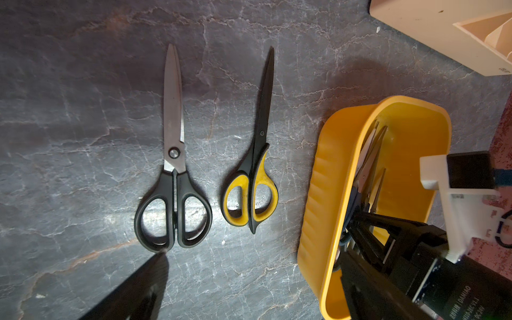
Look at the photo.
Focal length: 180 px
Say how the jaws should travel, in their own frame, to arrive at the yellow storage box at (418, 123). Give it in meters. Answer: 0.209 m right / 0.022 m up / 0.160 m forward
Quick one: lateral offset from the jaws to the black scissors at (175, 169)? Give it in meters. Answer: 0.072 m left
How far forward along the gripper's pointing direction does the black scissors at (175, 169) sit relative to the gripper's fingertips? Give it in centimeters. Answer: approx. 8.0 cm
